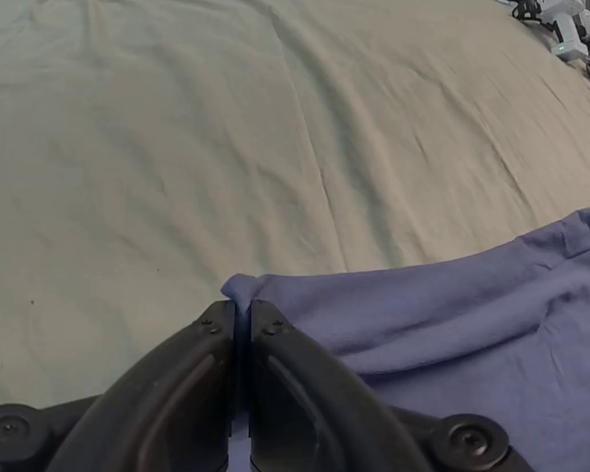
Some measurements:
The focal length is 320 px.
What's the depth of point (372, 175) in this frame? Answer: It's about 0.261m away.
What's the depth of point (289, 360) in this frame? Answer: It's about 0.082m away.
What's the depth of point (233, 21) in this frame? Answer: It's about 0.353m away.
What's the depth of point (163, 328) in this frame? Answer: It's about 0.181m away.
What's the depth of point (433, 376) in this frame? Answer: It's about 0.187m away.
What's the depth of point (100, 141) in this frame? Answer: It's about 0.232m away.
